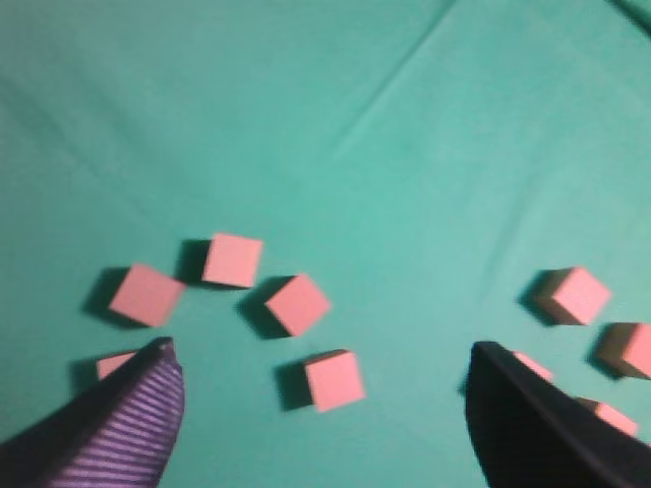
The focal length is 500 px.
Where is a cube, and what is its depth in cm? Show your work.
Pixel: (333, 371)
Edge pixels: (326, 353), (343, 404)
Size in the image = sqrt((343 - 326)^2 + (404 - 353)^2) = 54 px
Real size: about 3.2 cm
Depth = focal length * real size / size in the image = 500 * 3.2 / 54 = 29.6 cm
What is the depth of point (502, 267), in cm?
36.7
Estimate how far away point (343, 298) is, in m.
0.348
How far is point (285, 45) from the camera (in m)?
0.377
